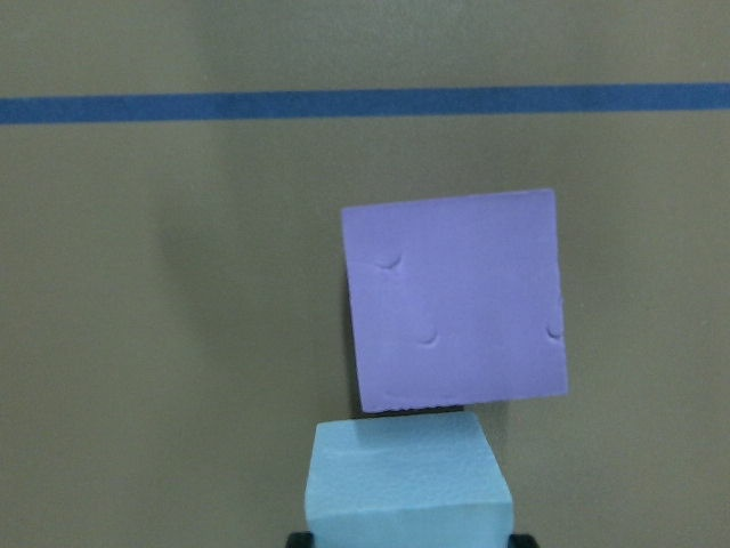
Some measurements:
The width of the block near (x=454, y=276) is 0.06 m.
